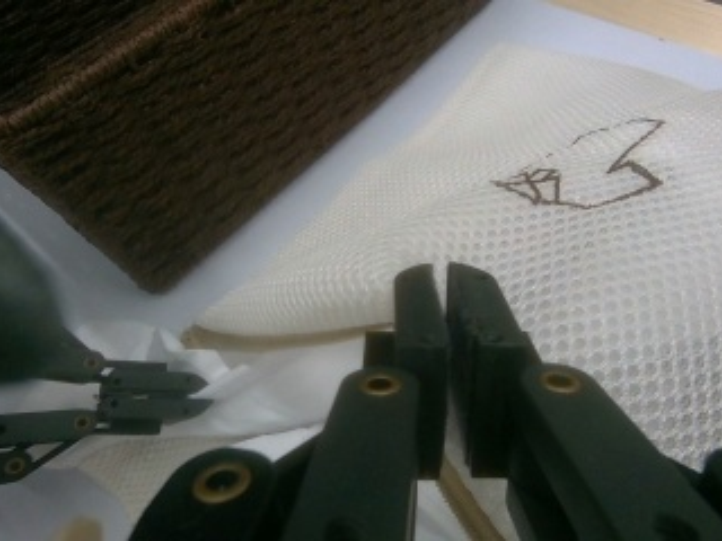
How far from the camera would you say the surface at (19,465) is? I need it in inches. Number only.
7.2
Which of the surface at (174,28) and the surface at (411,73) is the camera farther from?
surface at (411,73)
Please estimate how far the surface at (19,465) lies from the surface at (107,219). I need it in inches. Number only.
4.1
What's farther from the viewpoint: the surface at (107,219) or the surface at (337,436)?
surface at (107,219)
